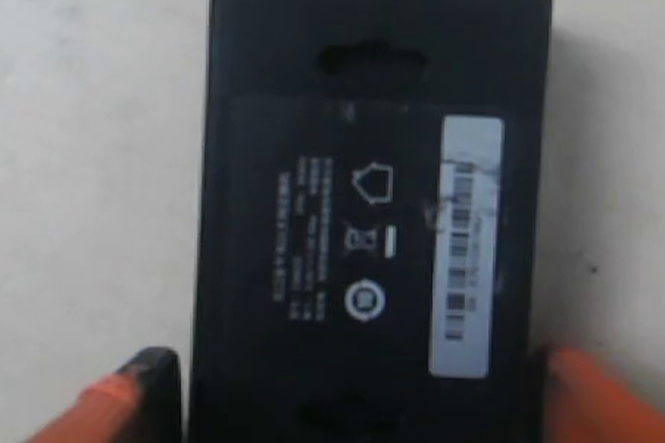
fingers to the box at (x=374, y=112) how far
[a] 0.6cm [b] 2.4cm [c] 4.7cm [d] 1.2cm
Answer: c
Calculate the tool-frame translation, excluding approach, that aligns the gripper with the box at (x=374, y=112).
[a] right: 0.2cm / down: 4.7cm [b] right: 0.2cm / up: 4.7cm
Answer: b
